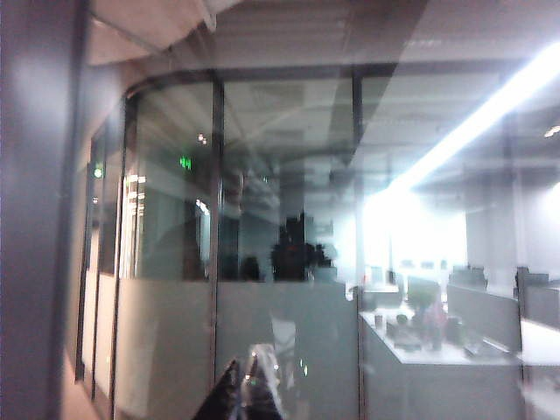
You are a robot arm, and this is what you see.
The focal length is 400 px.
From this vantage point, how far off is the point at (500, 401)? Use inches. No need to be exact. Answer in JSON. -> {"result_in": 54}
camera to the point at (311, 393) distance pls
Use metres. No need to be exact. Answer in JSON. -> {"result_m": 1.47}
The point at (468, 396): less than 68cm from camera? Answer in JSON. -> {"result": false}
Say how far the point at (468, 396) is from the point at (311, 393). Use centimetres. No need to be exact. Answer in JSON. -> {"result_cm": 55}
